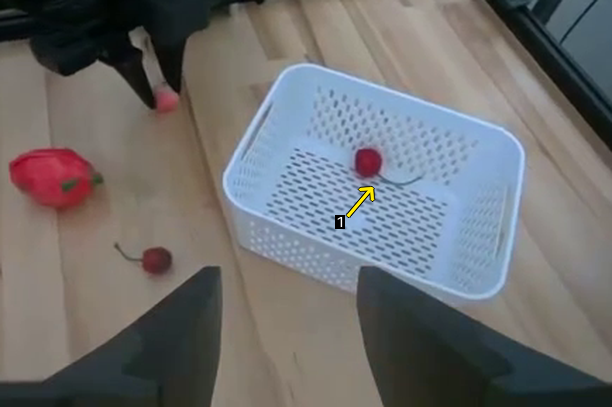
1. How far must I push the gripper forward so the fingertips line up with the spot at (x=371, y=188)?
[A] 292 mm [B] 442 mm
A
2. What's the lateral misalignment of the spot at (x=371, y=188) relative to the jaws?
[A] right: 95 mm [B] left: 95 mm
A
